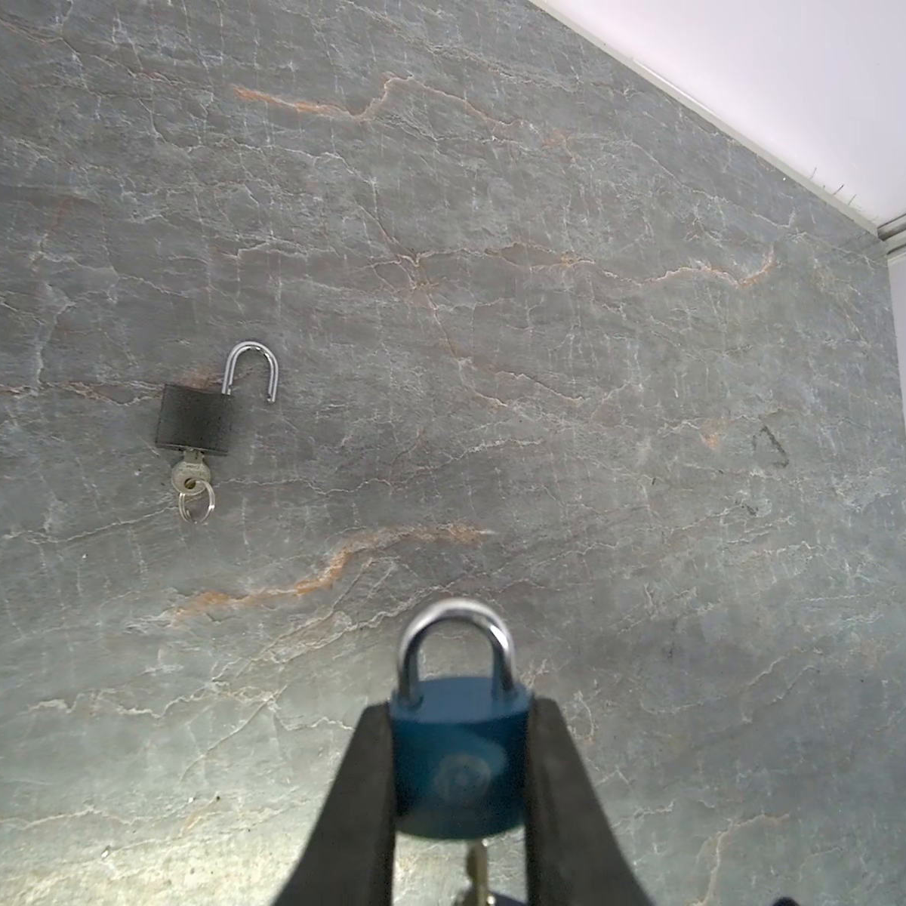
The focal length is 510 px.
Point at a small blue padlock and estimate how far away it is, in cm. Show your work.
Pixel: (461, 719)
Edges: (390, 718), (527, 718)
Size in pixels = 527 - 390 = 137 px
True size ~ 2.3 cm
Distance = focal length * true size / size in pixels = 510 * 2.3 / 137 = 8.6 cm
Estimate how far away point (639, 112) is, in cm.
45.1
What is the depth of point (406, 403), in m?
0.307
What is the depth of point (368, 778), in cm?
7.4
